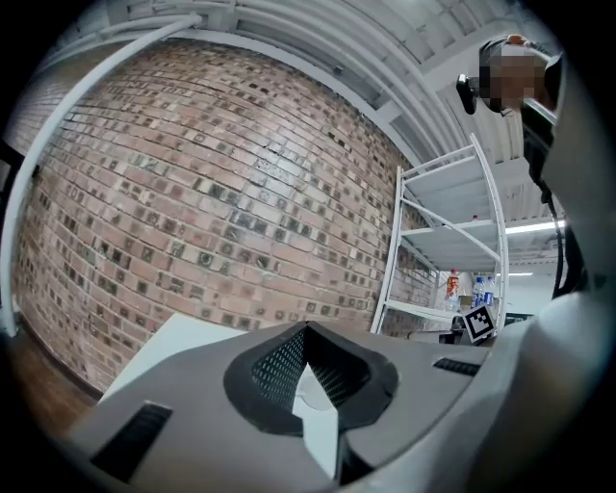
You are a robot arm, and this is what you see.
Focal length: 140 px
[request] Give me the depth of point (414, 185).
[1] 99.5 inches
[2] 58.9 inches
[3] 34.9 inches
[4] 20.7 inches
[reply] [3]
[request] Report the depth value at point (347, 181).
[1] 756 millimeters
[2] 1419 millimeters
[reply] [1]
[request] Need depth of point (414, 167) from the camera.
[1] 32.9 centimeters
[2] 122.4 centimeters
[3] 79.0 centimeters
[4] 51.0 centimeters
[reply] [2]
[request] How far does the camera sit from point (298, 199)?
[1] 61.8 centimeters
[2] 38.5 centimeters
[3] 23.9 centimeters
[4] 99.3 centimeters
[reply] [1]
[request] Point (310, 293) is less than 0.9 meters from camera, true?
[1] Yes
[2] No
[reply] [1]
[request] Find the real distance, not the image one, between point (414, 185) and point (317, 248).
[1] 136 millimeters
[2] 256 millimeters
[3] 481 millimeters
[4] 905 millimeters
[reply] [4]
